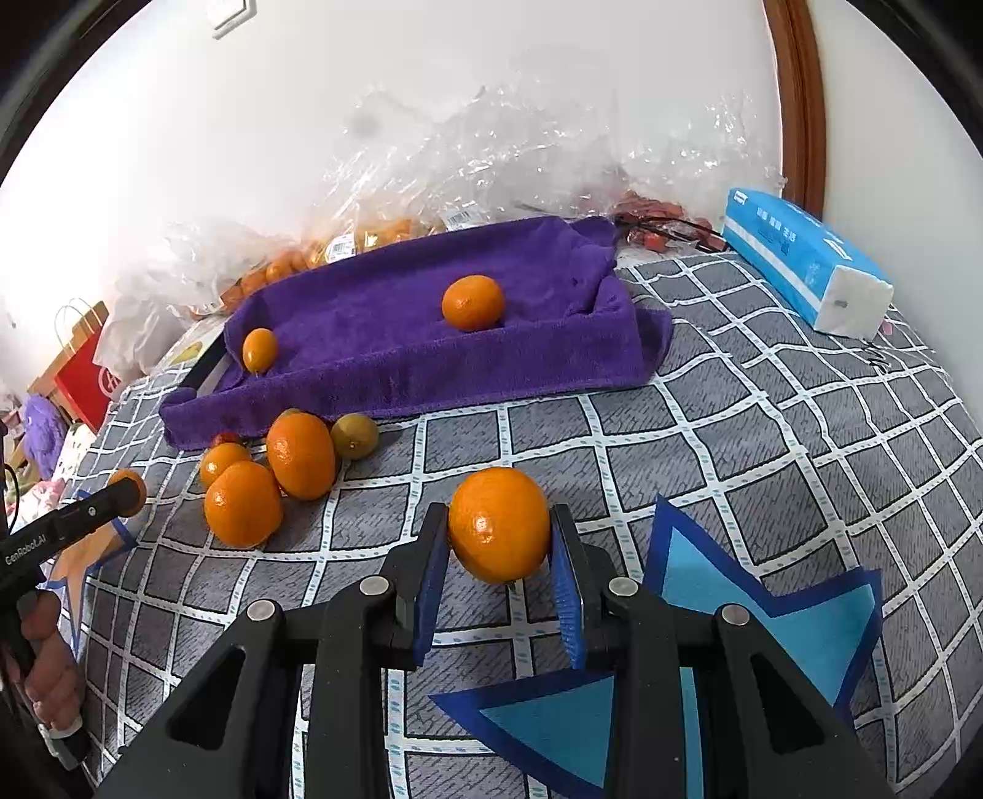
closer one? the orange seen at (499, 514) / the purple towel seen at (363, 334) the orange
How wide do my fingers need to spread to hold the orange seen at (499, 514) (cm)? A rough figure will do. 3 centimetres
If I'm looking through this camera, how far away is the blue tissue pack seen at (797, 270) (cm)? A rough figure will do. 19 centimetres
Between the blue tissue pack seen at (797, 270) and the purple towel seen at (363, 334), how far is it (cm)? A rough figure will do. 33 centimetres
